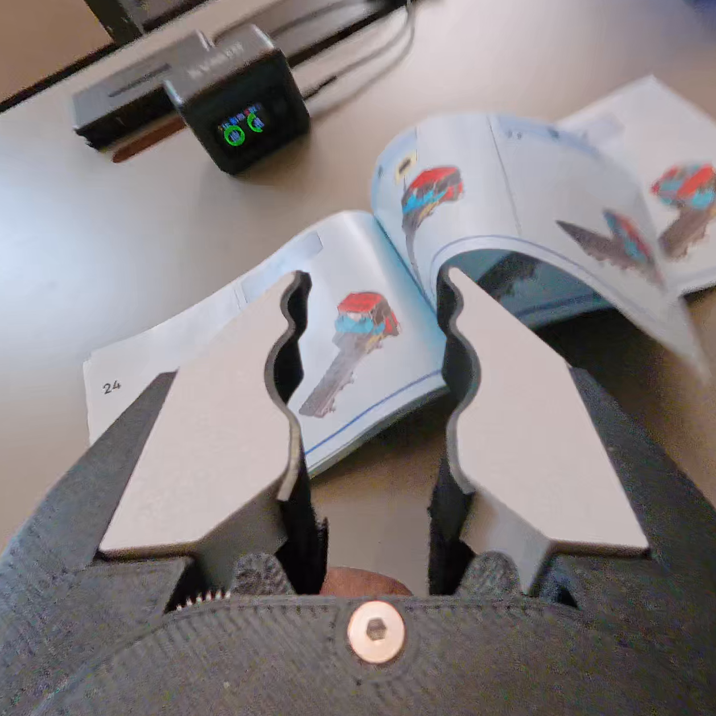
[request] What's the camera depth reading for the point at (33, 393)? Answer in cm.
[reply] It's about 28.6 centimetres away.
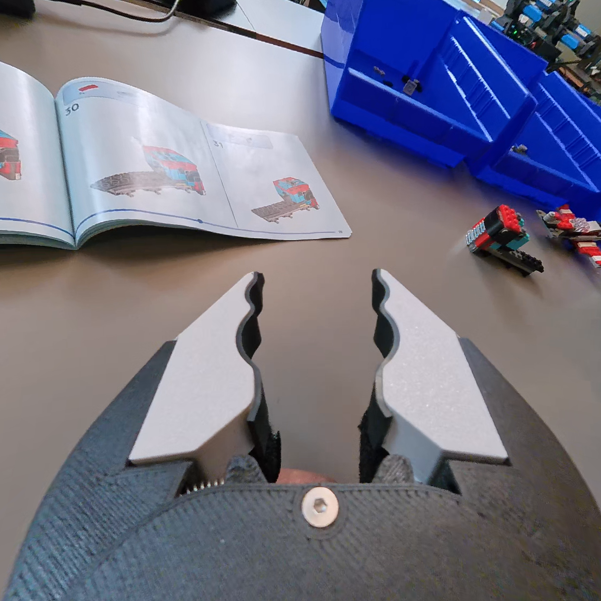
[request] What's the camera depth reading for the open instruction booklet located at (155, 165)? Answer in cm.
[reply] It's about 19.3 centimetres away.
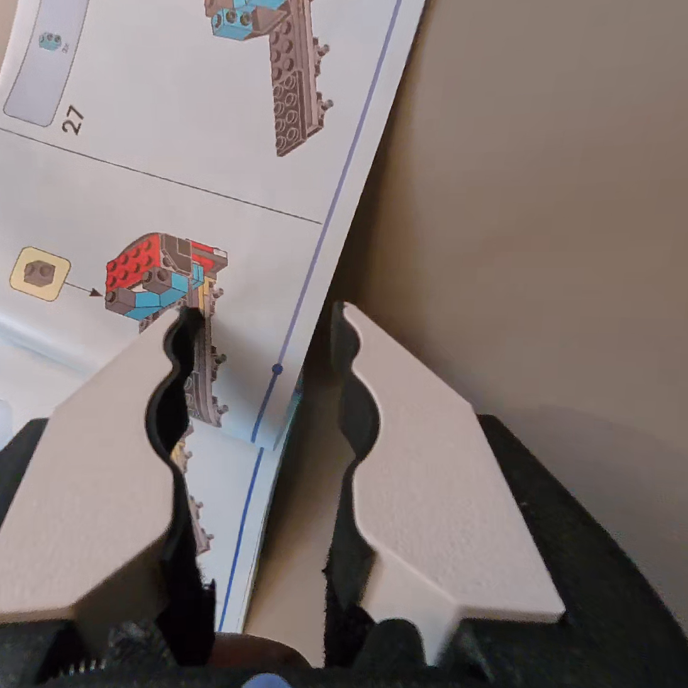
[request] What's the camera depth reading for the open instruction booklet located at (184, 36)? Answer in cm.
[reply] It's about 15.5 centimetres away.
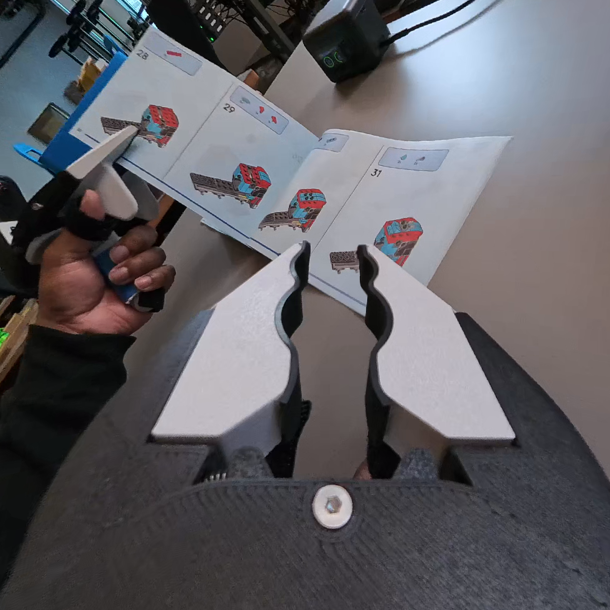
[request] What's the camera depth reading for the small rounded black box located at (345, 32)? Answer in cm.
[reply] It's about 30.1 centimetres away.
